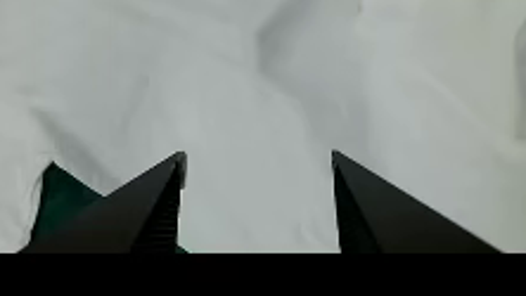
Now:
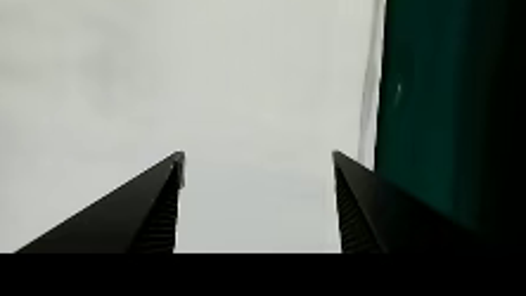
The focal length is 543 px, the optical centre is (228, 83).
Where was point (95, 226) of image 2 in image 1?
on the gripper
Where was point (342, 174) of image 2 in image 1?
on the gripper
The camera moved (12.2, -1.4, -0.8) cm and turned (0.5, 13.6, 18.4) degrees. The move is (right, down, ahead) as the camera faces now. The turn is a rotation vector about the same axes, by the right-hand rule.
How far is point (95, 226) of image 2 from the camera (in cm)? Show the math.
Match in image 1: it moves with the camera, so can't triangulate
Depth by eye ≈ 11.6 cm
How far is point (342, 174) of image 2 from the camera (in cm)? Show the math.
Match in image 1: it moves with the camera, so can't triangulate
Depth by eye ≈ 14.9 cm
